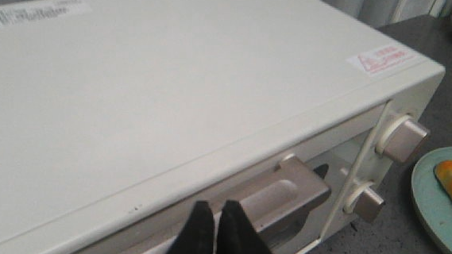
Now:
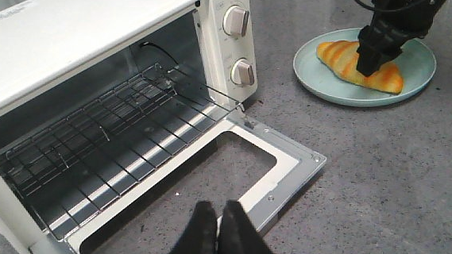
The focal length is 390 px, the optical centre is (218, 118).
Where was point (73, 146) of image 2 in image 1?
hidden
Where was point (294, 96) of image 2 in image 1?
[403, 234]
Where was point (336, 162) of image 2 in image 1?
out of view
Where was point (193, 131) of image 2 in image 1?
out of view
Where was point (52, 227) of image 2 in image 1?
out of view
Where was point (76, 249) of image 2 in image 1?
out of view
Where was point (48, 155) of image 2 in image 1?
hidden
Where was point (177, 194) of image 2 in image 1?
out of view
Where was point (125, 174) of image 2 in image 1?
out of view
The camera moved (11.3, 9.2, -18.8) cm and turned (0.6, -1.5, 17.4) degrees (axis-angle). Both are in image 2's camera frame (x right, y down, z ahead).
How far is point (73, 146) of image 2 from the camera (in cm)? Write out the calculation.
Match in image 1: hidden, so can't triangulate
Depth by eye ≈ 50.9 cm
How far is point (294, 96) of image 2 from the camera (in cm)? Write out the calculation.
Match in image 1: (403, 234)
Lens distortion: small
With the camera's turn undone = (403, 234) rotated by (-0.6, 1.5, -17.4) degrees = (443, 177)
Disparity in x = 443 − 294 = 149 px
Pixels from centre = 443 − 218 = 225 px
Depth = (focal length × move right − pixels from centre × move ahead) ÷ disparity = (390 × 11.3 − 225 × (-18.8)) ÷ 149 = (4407 − (-4230)) ÷ 149 = 8637 ÷ 149 = 58.0 cm
